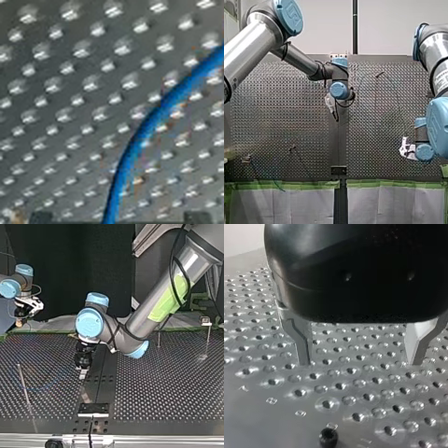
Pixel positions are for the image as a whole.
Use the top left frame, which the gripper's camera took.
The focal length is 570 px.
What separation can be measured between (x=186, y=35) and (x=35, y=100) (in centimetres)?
8.8

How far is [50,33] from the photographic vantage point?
0.893 feet

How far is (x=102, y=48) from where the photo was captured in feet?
0.890

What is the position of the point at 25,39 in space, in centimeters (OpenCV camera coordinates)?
(-4.0, -3.4, 27.5)

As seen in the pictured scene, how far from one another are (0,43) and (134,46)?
0.065 m

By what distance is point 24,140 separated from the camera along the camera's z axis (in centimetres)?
32.1

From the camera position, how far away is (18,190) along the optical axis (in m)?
0.351

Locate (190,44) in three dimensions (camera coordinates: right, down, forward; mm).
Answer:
(35, -30, 262)

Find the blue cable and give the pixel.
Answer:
[198, 68]

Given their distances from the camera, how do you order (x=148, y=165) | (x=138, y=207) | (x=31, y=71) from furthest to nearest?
(x=138, y=207) → (x=148, y=165) → (x=31, y=71)

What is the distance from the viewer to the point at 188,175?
1.040 ft

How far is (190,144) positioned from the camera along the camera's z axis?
0.993ft

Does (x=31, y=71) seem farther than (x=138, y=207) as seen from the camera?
No

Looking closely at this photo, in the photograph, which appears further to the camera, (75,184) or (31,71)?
(75,184)

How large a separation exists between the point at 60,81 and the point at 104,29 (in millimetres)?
41

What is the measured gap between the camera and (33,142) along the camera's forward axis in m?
0.322

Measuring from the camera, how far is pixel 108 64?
28.0 centimetres

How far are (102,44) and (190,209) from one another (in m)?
0.121
